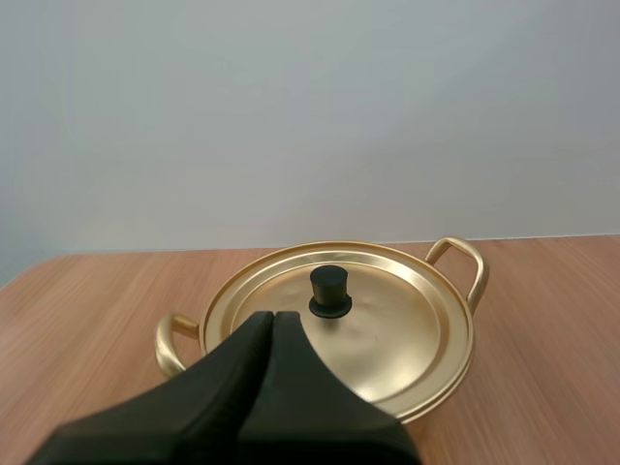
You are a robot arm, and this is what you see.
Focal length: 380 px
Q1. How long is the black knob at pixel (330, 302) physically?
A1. It measures roughly 3.2 cm.

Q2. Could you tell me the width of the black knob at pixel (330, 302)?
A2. That'd be about 2.0 cm.

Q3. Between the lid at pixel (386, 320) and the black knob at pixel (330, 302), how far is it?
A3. Roughly 3.5 cm in a straight line.

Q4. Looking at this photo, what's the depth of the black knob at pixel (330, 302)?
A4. Around 22.9 cm.

